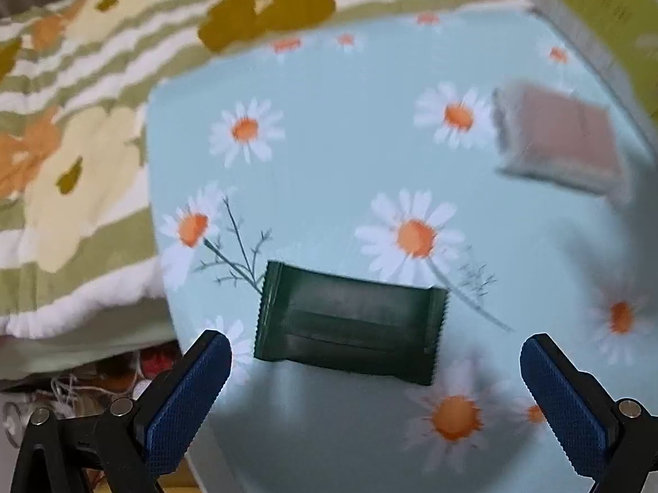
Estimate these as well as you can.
Sorting the dark green snack packet at (350, 325) and the pale pink wrapped snack by pixel x in ascending order, which comes first, the pale pink wrapped snack or the dark green snack packet at (350, 325)?
=> the dark green snack packet
Suppose the robot is aiming for the pale pink wrapped snack but is positioned above the dark green snack packet at (350, 325) by mistake. To fix this, should it move right or left?
=> right
